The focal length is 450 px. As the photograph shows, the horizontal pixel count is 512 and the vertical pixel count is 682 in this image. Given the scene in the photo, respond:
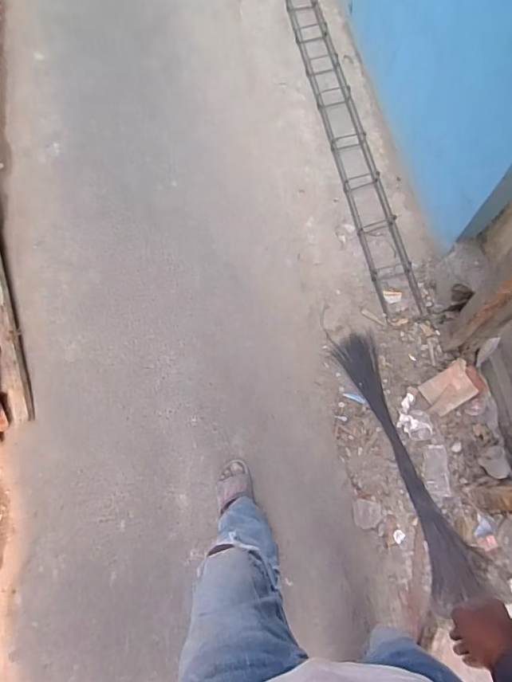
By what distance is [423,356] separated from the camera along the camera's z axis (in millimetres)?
1587

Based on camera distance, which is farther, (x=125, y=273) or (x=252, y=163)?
(x=252, y=163)

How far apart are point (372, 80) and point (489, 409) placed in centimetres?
148.2

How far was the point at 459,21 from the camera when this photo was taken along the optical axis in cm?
132.2

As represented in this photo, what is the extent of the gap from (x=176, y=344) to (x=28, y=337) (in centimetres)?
55.1

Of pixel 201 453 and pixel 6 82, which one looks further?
pixel 6 82

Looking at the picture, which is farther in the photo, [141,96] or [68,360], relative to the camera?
[141,96]

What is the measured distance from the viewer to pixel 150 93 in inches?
80.35

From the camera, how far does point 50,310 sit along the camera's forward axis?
1699 mm

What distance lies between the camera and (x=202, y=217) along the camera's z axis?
1.804 m

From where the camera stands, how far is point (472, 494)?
1458mm

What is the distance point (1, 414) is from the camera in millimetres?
1512

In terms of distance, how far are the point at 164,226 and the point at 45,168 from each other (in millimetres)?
638

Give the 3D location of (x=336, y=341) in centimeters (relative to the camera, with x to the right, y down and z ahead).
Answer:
(29.7, 0.1, 163.8)

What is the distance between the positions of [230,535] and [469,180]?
126.9 centimetres

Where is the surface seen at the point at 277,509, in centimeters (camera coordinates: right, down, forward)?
(6.6, 52.9, 139.9)

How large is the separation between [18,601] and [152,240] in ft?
4.226

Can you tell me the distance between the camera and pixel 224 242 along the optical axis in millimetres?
1747

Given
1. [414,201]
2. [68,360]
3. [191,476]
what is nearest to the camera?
[191,476]

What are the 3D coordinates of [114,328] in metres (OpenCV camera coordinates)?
(-0.528, -0.046, 1.665)

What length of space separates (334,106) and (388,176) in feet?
1.411

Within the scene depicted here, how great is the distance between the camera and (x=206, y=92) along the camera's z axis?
6.737 feet

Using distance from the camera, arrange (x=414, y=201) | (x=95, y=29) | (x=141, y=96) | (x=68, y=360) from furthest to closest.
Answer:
(x=95, y=29) → (x=141, y=96) → (x=414, y=201) → (x=68, y=360)
